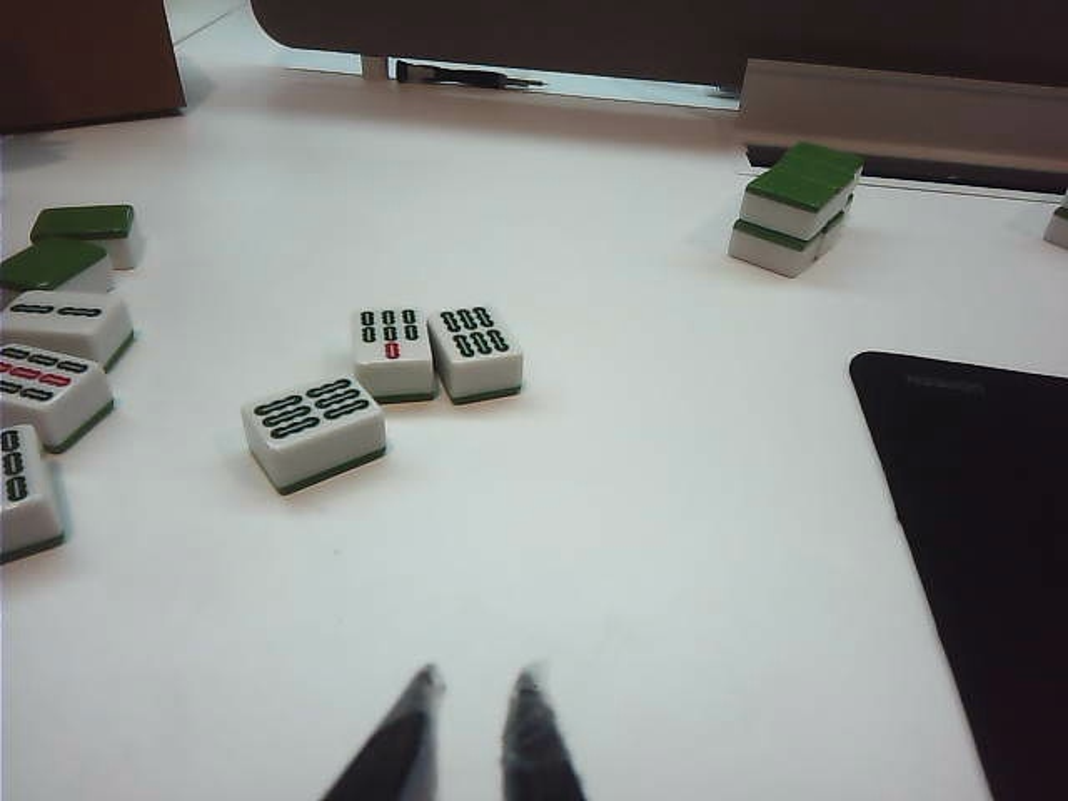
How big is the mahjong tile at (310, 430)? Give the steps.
Physical size ≈ 4.8 cm
Edges: (252, 454), (377, 404)
Apparent size = √((377 − 252)² + (454 − 404)²) = 135 px
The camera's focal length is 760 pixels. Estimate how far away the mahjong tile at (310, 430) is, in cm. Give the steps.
Distance from the camera = focal length × physical size ÷ apparent size = 760 × 4.8 ÷ 135 = 27.0 cm
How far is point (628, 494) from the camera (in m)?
0.290
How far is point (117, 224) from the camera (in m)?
0.388
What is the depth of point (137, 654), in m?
0.222
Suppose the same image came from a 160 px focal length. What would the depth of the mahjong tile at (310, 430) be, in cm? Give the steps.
Distance from the camera = focal length × physical size ÷ apparent size = 160 × 4.8 ÷ 135 = 5.7 cm
